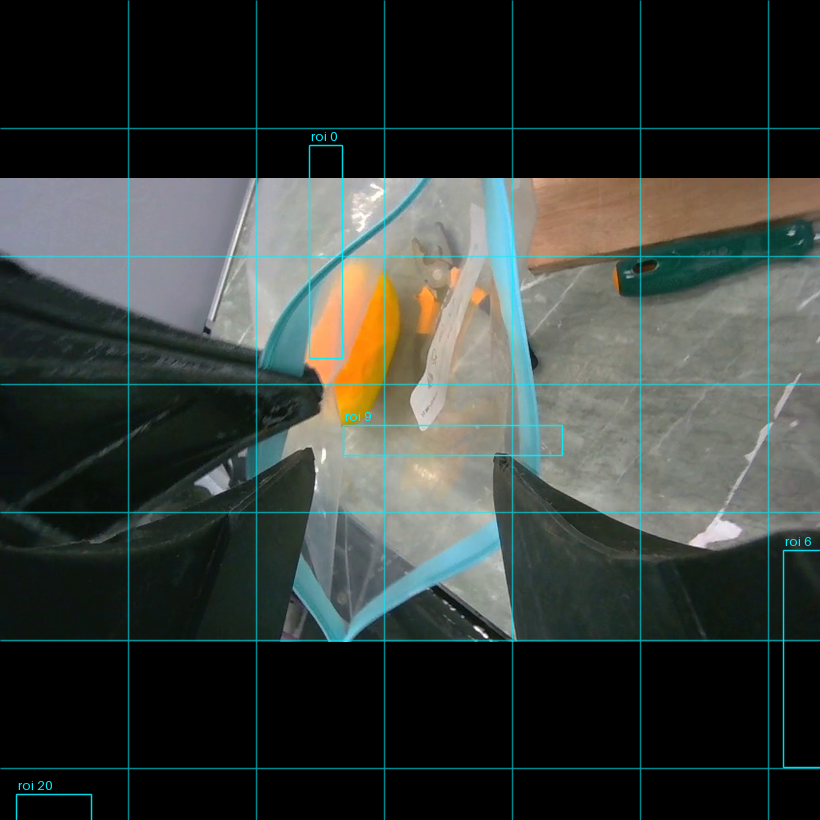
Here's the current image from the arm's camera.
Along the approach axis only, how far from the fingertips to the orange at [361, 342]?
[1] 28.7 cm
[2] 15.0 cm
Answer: 2
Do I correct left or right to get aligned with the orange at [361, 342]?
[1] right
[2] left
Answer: 2
